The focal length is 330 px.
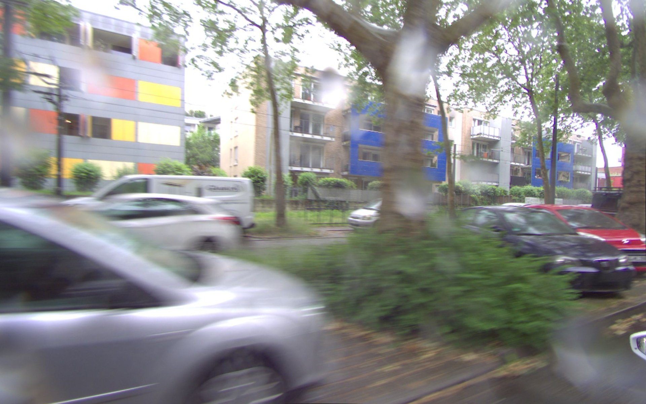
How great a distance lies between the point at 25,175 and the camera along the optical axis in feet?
58.3

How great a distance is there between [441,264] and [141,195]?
27.4ft

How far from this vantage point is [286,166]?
27318 millimetres

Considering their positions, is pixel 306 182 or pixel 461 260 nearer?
pixel 461 260

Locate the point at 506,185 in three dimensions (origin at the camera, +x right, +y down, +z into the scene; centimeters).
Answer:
(2364, -233, 4323)

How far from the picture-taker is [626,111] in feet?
31.7

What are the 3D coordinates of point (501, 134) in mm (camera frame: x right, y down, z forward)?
(22599, -8582, 42421)

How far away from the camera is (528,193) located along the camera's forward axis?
4042cm

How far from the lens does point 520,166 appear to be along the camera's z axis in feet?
155

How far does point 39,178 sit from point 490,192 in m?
38.4

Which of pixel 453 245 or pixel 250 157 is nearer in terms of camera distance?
pixel 453 245

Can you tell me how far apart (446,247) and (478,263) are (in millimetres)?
499

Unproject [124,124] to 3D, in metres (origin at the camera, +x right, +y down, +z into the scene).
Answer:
(-13.84, -5.30, 22.79)

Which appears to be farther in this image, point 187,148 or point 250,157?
point 187,148

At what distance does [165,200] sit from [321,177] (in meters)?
20.6

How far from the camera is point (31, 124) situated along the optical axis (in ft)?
66.7

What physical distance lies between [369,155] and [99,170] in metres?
23.0

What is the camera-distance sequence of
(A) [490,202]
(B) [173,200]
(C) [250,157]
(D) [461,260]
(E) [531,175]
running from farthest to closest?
(E) [531,175] > (A) [490,202] > (C) [250,157] > (B) [173,200] > (D) [461,260]

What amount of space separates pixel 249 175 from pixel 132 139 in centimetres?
836

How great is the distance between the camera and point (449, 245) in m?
4.32

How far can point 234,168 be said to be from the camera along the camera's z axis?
32.7 m

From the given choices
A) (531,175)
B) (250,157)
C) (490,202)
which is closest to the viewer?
(250,157)

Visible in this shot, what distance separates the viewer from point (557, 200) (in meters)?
43.3
